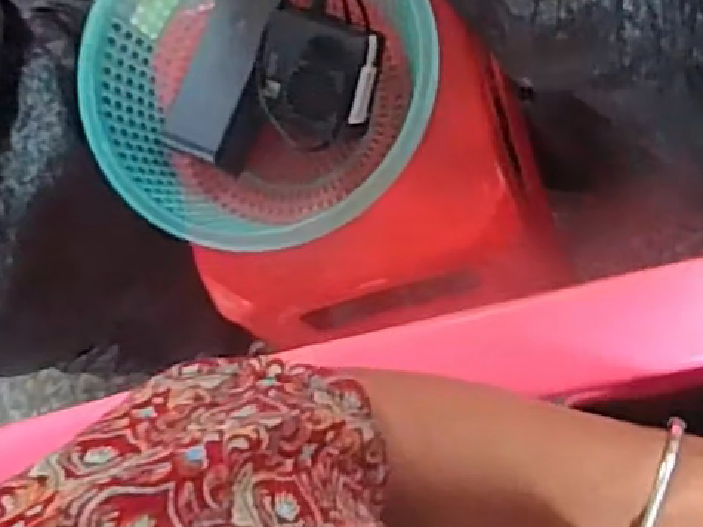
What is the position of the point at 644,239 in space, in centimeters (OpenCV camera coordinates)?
(29.5, -2.4, 89.7)

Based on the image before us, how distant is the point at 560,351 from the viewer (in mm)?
427

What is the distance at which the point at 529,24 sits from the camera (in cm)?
57.8

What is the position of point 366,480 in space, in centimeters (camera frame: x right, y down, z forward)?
(0.7, 8.0, 33.6)

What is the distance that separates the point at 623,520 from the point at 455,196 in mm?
377

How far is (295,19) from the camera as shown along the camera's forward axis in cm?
64.8

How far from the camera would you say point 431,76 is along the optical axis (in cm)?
60.0

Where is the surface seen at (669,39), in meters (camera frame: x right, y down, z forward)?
(0.203, -0.142, 0.572)

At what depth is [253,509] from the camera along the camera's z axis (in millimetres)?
258

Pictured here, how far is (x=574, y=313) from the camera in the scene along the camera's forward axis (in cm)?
42.7

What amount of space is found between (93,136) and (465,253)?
273mm

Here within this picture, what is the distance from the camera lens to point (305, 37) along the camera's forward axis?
651 millimetres

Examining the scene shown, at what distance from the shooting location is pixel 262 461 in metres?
0.28

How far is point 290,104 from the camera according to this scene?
0.65 m
